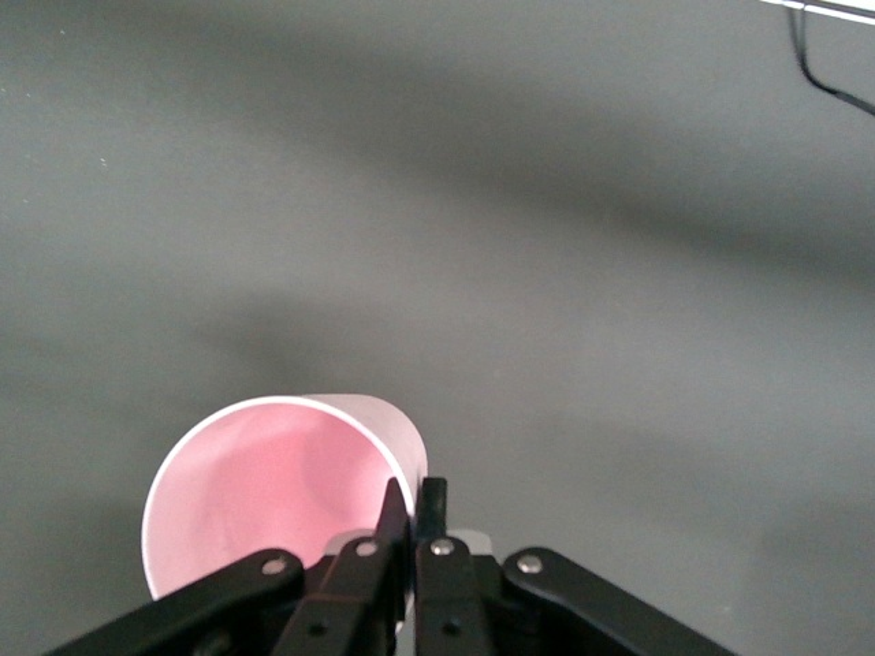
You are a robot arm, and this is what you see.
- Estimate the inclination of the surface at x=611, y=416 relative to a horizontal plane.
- Approximately 0 deg.
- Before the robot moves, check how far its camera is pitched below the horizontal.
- Approximately 81 deg.
